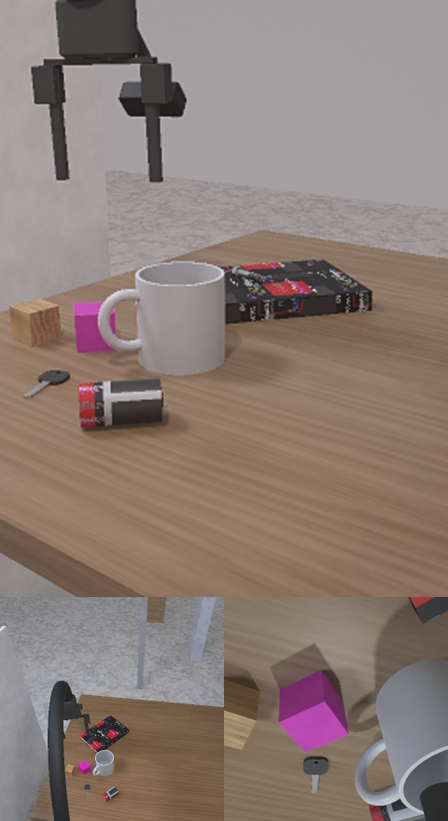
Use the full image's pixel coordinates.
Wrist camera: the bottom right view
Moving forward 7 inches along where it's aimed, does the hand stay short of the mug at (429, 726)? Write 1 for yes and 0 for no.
0

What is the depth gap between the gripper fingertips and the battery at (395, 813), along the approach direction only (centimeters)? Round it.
12 centimeters

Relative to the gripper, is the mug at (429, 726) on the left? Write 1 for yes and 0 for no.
0

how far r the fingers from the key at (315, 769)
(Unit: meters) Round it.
0.22 meters

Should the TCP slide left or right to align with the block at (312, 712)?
Right

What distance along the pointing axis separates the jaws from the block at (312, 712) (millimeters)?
108 millimeters

